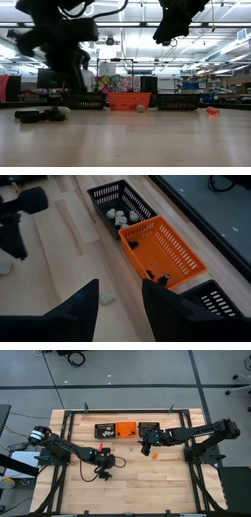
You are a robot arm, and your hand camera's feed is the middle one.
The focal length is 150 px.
Judging by eye, the pale trinket at (106, 299) is 0.303 metres from the camera.
For pointing at the pale trinket at (106, 299), the required shift in the wrist image is down.
Laterally, the pale trinket at (106, 299) lies away from the gripper tips by 0.008 metres to the left.
For alignment with the orange basket at (173, 249), the direction of travel is right.
